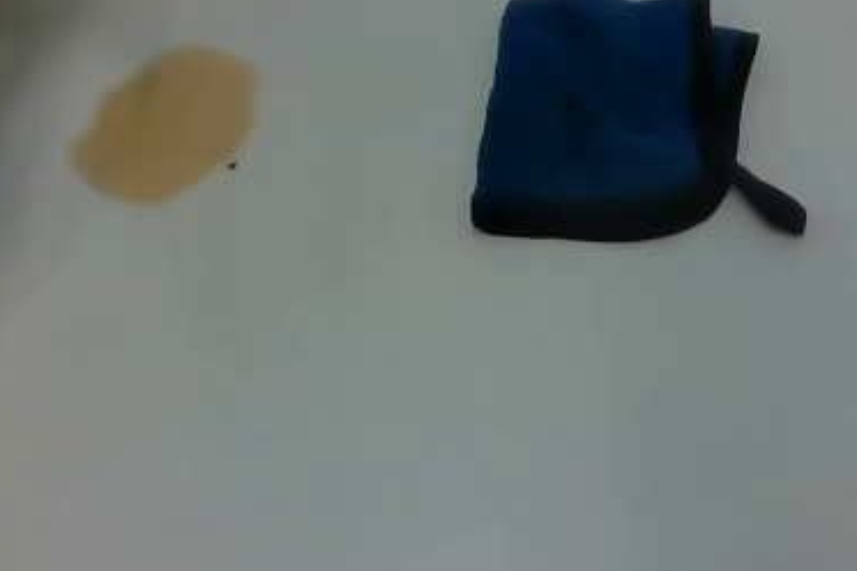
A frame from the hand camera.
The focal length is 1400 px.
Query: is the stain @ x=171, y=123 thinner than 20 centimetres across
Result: Yep.
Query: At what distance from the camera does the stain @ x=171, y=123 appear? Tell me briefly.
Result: 62.2 centimetres or so.
